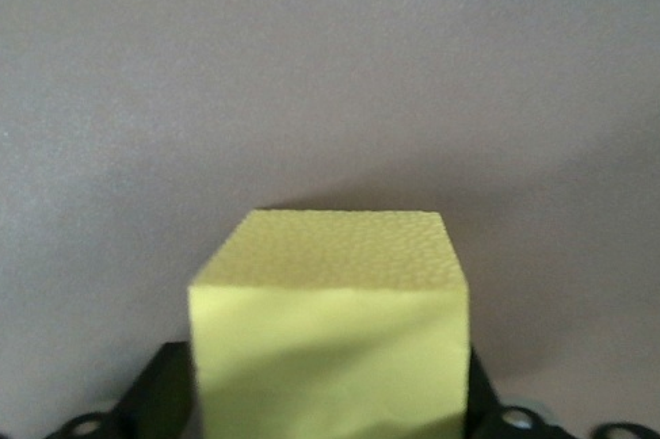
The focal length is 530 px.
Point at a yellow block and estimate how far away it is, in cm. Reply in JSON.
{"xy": [330, 320], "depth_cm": 10.2}
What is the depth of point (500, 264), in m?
0.165
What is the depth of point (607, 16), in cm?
14.9
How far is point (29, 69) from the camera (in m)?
0.161
